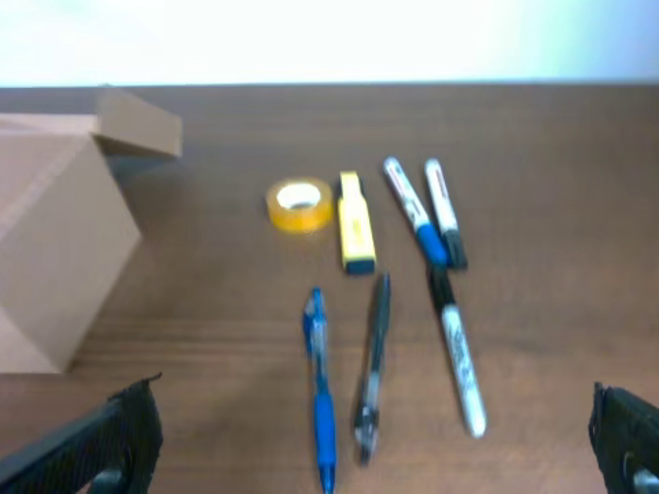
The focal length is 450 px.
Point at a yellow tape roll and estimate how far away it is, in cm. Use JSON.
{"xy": [298, 196], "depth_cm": 39.9}
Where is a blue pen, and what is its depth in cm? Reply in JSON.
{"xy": [315, 313], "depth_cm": 31.8}
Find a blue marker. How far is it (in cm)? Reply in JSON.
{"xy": [427, 235], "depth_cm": 36.7}
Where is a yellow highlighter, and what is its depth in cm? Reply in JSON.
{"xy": [357, 239], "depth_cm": 36.2}
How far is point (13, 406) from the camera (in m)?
0.27
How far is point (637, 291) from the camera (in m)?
0.35
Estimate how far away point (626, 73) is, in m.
0.61
